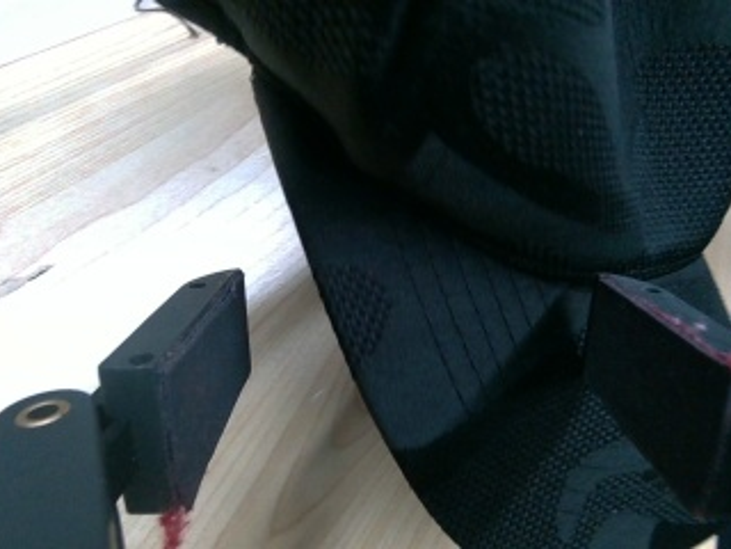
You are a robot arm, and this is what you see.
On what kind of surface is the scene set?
The scene is set on a light-coloured surface with a visible wood grain.
What's the distance to the stitched brim near (432, 332) from the camera position? Round it.
About 13 centimeters
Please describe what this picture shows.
A dark fabric item with textured patches and parallel lines of stitching, resembling a cap, lies on a pale wooden surface between two dark gripper fingers marked with red.
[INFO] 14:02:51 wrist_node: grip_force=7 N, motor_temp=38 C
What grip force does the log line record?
7 N
Report the depth value at the point at (684, 197). Round it.
About 13 centimeters
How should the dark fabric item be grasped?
It should be grasped gently by its stitched, flatter part so that the fabric is not crushed or pulled out of shape.
